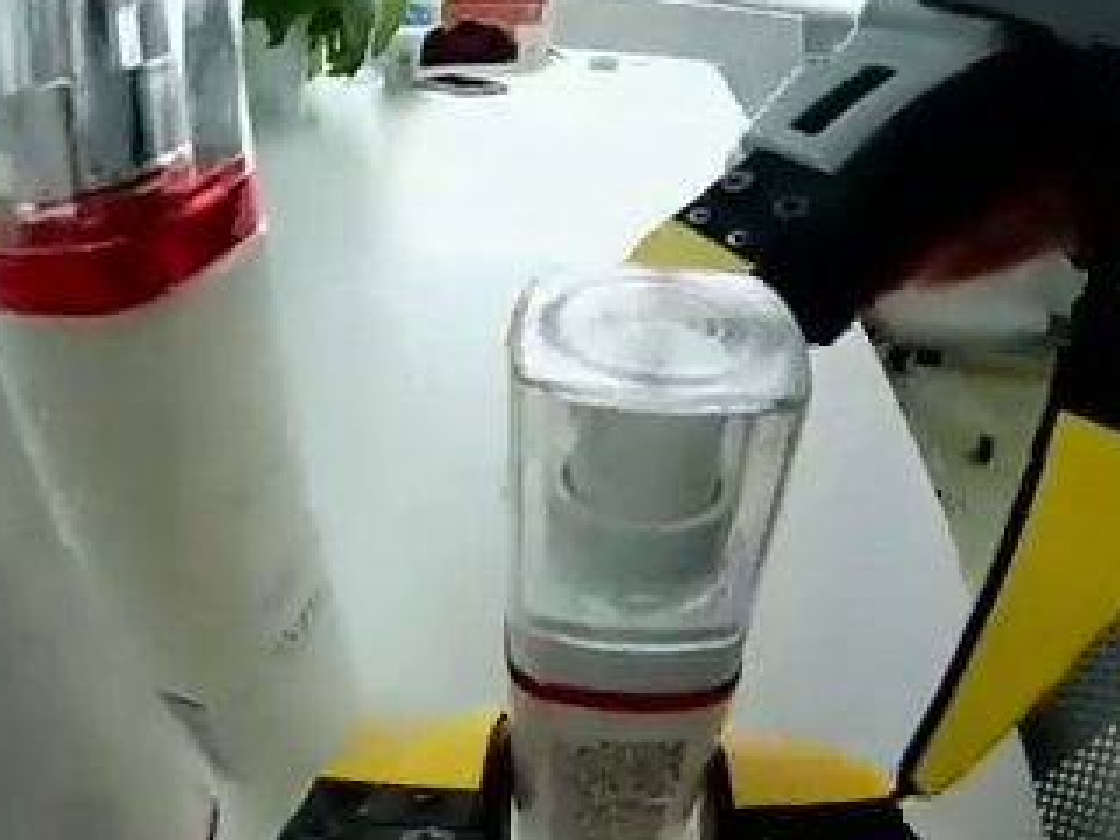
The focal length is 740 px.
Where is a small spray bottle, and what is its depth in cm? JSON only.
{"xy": [656, 383], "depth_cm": 6.6}
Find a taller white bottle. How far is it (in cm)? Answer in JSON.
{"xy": [96, 19], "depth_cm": 6.6}
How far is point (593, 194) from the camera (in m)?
0.54
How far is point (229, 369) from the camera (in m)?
0.09
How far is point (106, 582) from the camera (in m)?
0.09
